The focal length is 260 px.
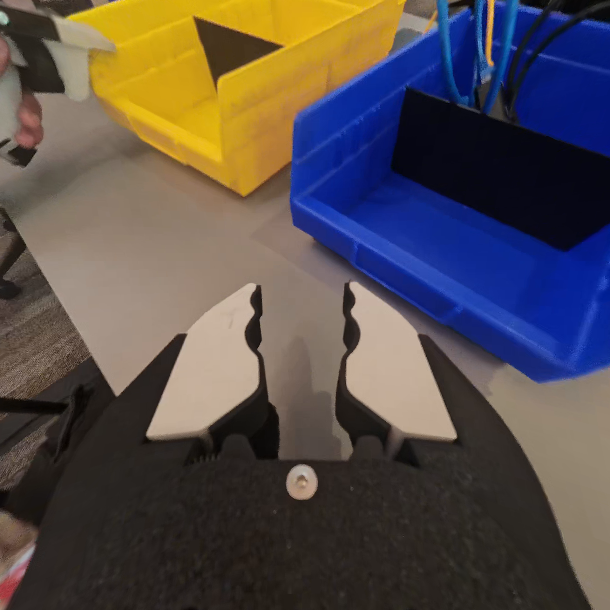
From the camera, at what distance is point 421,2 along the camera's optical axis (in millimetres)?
2485

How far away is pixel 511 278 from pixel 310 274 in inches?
6.82

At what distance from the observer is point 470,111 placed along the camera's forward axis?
204 mm

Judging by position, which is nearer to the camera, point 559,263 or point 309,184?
point 309,184

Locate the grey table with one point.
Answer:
(165, 237)

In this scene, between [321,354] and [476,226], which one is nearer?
[321,354]

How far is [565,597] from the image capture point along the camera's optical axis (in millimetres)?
40

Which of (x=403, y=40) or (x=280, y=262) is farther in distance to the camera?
(x=403, y=40)

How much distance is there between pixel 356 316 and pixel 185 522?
77 millimetres

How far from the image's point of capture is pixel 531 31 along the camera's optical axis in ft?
0.777

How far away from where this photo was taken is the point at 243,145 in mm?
225

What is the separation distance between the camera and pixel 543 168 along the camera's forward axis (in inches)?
7.85

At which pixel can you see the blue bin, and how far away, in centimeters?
[412, 264], 16.8 centimeters

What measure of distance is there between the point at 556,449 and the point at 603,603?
68 millimetres

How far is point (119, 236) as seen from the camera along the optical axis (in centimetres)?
24.8

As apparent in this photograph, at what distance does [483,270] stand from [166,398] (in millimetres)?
255

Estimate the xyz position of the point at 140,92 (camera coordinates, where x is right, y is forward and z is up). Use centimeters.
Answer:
(-19.3, 30.0, 25.0)

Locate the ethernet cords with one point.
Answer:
(482, 49)

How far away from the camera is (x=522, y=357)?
0.493ft

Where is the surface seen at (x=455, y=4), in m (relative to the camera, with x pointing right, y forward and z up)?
(1.246, 2.115, 2.480)
